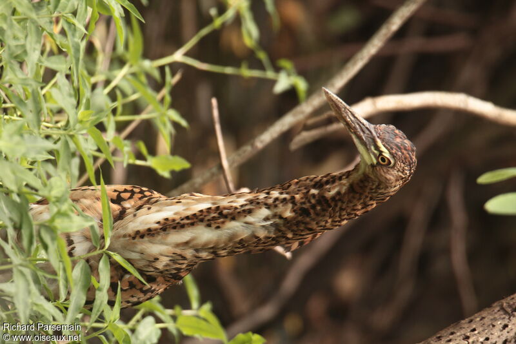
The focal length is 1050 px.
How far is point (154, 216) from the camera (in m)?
1.139
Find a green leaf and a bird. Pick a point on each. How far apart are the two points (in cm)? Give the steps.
Green leaf: pixel (106, 214), depth ≈ 96.8 cm
Bird: pixel (234, 214), depth ≈ 110.3 cm
Gap across the image ≈ 11.6 cm
Depth gap = 110.3 − 96.8 = 13.5 cm
Total distance = √(gap across the image² + depth gap²) = √(11.6² + 13.5²) = 17.8 cm
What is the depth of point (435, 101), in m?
1.525
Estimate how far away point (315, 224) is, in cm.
110.1
